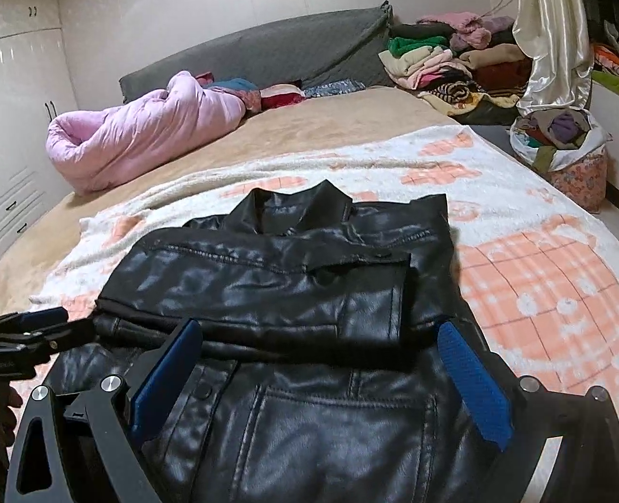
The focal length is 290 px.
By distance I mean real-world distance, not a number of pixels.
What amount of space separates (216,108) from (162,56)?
1.38 m

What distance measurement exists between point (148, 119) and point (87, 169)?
326 mm

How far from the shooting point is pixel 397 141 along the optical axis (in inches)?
25.41

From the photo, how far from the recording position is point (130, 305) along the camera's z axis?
287mm

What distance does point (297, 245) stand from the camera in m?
0.32

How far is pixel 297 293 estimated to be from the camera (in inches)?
10.60

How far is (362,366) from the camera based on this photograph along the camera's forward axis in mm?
212

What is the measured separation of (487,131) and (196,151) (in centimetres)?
140.8

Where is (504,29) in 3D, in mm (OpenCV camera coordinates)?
(1097, -1256, 1019)

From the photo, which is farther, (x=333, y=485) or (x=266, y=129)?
(x=266, y=129)

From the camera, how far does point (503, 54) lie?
1.07 metres

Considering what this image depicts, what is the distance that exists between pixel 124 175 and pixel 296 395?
110.8 cm

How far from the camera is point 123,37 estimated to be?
5.279 ft

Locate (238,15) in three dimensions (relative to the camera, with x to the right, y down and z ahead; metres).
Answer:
(-0.547, -1.724, 1.588)

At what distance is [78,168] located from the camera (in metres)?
0.85

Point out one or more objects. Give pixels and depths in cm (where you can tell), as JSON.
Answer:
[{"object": "cream curtain", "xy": [551, 22]}, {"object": "grey headboard", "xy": [275, 46], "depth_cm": 161.8}, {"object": "full laundry basket", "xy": [566, 156], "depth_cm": 84.4}, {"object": "rolled pink quilt", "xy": [141, 137], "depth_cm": 90.1}]

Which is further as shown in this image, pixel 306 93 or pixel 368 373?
pixel 306 93
